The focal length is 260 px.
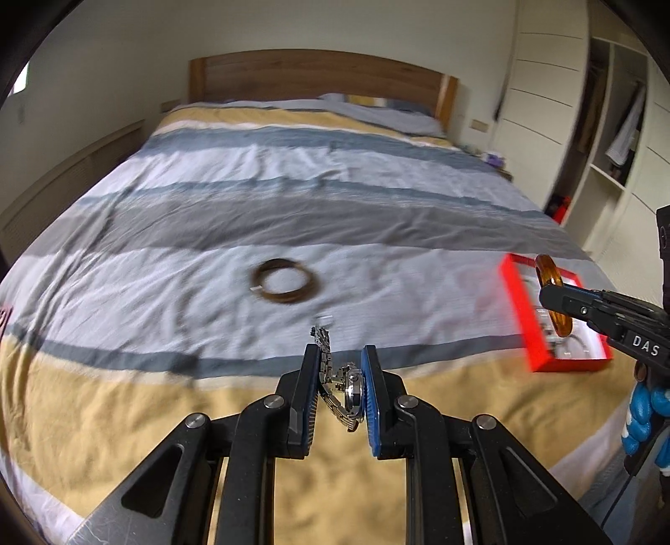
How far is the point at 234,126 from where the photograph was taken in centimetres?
97.0

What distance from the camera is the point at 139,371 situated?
0.627ft

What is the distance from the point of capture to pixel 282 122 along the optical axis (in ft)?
3.438

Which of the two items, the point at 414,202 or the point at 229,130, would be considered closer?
the point at 414,202

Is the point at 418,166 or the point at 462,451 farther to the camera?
the point at 418,166

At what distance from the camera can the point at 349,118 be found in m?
1.169

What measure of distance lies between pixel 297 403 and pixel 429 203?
0.577 metres

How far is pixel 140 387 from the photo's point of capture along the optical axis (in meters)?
0.180

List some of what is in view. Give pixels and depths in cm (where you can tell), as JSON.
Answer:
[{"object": "silver metal watch", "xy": [342, 387]}, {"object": "dark brown bangle", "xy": [287, 285]}, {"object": "red box", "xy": [514, 302], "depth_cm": 33.6}]

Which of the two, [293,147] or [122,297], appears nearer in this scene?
[122,297]

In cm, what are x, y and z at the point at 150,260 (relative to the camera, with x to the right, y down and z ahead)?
(-27.9, -3.7, 30.3)

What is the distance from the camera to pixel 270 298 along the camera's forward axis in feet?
0.947

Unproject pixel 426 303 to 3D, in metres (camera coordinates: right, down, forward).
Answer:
(0.111, 0.022, 0.320)

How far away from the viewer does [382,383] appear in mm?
89

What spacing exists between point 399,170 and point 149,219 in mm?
666

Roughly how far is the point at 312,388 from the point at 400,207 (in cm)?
49.3

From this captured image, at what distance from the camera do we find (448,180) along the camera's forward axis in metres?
0.729

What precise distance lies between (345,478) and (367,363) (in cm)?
13.0
